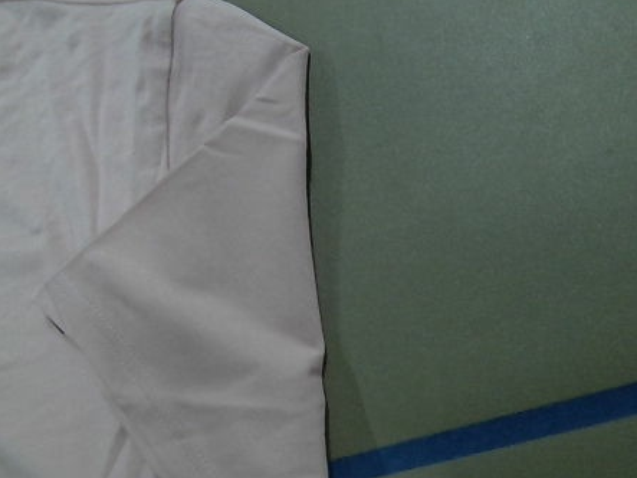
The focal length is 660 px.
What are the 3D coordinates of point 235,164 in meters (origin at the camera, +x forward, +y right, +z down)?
(0.270, -0.034, -0.030)

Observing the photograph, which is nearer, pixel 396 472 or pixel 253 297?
pixel 396 472

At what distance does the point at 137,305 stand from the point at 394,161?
4.67 inches

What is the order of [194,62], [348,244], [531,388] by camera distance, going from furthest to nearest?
1. [194,62]
2. [348,244]
3. [531,388]

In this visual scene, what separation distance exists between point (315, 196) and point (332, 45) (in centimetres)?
6.3

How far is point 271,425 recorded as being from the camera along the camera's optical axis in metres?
0.24

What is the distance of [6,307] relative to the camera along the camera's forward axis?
0.29 metres

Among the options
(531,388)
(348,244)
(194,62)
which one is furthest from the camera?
(194,62)

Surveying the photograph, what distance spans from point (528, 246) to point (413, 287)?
0.138 feet

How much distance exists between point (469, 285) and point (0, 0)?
269 mm

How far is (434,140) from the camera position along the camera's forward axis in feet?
0.82

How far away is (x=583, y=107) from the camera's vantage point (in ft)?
0.78

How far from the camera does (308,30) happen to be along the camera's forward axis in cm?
27.8

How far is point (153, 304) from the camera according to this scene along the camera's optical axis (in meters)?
0.27

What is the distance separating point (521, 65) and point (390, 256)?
8.4cm

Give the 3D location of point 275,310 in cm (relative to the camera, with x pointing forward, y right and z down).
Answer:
(25.2, -1.6, 2.7)

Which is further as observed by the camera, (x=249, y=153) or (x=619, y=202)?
(x=249, y=153)

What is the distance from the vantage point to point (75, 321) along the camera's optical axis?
0.28 m

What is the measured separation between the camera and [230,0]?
0.959 feet

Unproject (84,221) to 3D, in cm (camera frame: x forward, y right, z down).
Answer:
(29.0, -10.3, -0.8)

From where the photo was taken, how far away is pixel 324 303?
0.824ft

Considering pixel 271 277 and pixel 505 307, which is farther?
pixel 271 277

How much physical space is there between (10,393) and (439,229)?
19.5 cm
